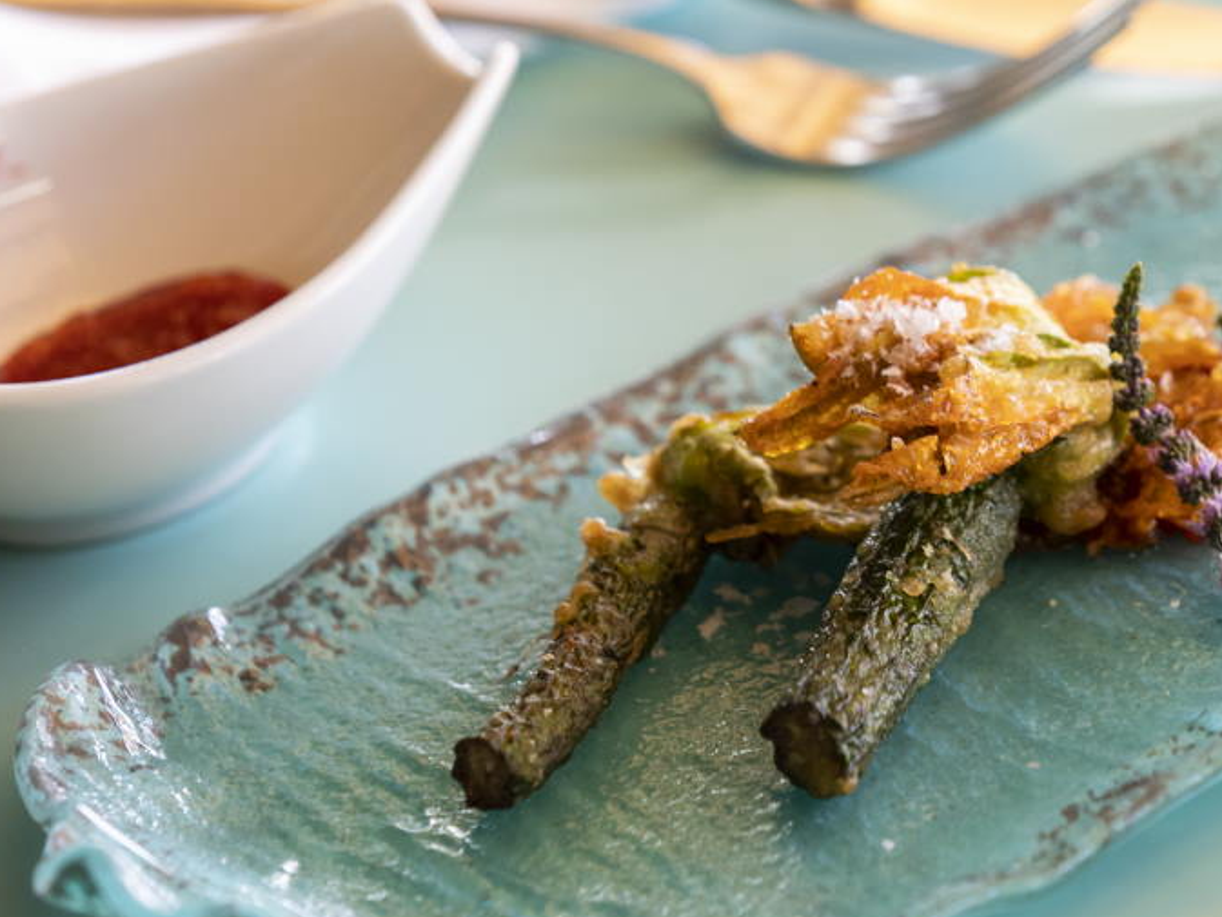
I want to know how far the tempura fried vegetable at column 652, row 581 is from the battered zucchini stick at column 587, row 650.
(a) 29 mm
(b) 15 mm
=> (b) 15 mm
Which one is more in the foreground, the fork or the battered zucchini stick at column 587, row 650?
(a) the battered zucchini stick
(b) the fork
=> (a) the battered zucchini stick
Check: the spot at column 723, row 689 nearer than 300 mm to camera?
(a) Yes
(b) No
=> (b) No
Is the tempura fried vegetable at column 652, row 581 in excess of 300 mm from the lens?
(a) No
(b) Yes
=> (b) Yes
